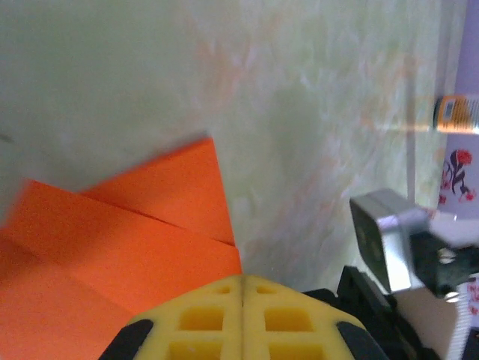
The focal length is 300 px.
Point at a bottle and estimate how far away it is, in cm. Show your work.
Position in the image: (456, 112)
Opposite edges: (456, 95), (456, 133)
Span in pixels = 133 − 95 = 38 px
Physical span ≈ 5.2 cm
Distance from the camera = focal length × physical span / span in pixels = 300 × 5.2 / 38 = 41.1 cm
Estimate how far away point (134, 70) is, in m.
0.105
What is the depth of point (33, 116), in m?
0.086
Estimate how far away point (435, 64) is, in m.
0.383
